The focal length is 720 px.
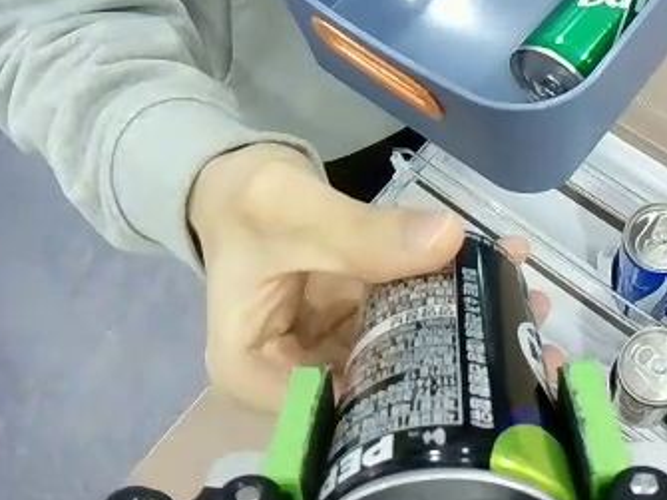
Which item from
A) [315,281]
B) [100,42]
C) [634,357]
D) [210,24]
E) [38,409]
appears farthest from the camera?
[38,409]

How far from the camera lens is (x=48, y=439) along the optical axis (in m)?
1.70

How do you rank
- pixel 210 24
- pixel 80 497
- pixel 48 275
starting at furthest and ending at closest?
1. pixel 48 275
2. pixel 80 497
3. pixel 210 24

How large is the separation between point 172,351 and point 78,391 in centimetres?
28.7

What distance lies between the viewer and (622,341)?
545 mm

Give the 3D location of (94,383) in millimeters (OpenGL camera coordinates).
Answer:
(-606, -340, -1730)

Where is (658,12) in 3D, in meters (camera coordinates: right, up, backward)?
(0.141, 0.104, -0.280)

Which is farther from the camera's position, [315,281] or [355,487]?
[315,281]

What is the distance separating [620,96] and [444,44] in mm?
115

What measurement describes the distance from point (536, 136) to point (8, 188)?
209.4 cm

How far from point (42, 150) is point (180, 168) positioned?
13.5cm

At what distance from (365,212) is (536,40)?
168 millimetres

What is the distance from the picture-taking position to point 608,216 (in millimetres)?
588

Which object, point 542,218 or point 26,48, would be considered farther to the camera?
point 542,218

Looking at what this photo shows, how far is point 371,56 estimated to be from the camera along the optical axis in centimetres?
31.6

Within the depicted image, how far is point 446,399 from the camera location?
12.2 cm

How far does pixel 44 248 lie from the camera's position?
193.7 centimetres

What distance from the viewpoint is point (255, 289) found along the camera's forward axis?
0.24 meters

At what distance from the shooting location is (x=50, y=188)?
201.3cm

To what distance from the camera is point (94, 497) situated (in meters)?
1.61

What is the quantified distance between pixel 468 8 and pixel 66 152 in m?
0.24

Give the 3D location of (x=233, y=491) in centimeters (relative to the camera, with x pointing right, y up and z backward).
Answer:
(-1.6, -3.8, -10.8)

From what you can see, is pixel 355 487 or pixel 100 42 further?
pixel 100 42
